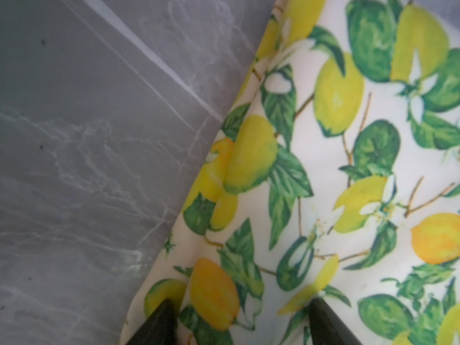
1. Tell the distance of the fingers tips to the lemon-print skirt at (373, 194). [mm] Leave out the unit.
69
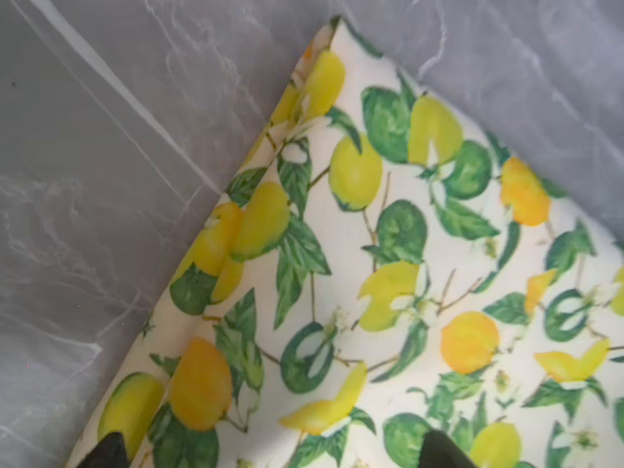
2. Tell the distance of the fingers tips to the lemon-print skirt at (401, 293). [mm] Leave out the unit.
63
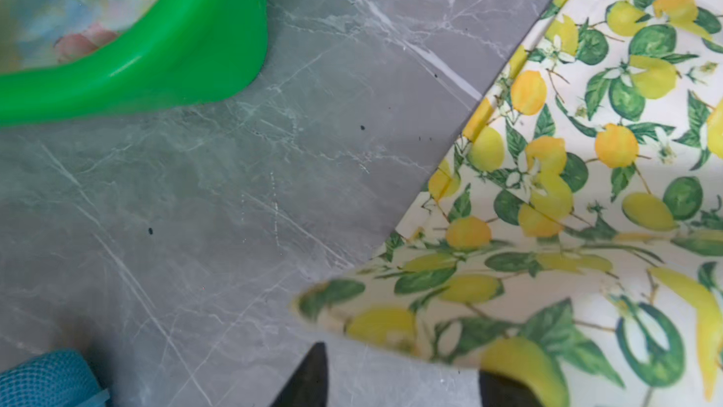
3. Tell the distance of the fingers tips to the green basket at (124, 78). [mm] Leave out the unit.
120
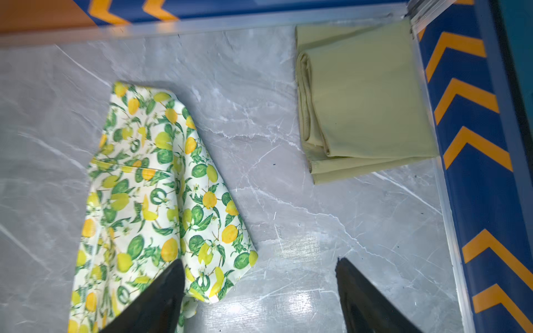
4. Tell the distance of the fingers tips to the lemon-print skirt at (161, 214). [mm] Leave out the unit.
176
